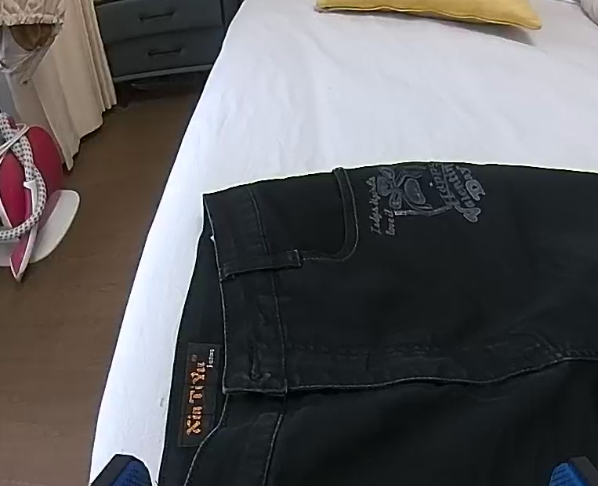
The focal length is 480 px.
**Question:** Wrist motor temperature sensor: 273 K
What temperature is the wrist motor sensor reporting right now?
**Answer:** The wrist motor temperature sensor reads 273 K.

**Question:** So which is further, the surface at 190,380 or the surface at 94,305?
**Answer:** surface at 94,305

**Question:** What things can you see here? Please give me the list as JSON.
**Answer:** ["black jeans", "bed with white sheet", "yellow pillow", "pink and white iron", "dark grey drawer unit", "beige curtain", "brown floor", "blue and black gripper tips"]

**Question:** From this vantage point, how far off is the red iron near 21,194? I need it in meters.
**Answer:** 1.043

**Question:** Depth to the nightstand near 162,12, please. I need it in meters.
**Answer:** 1.640

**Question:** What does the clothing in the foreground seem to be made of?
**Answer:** Black denim

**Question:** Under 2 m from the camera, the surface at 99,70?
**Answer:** Yep.

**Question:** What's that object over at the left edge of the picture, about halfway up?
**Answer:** A pink and white iron

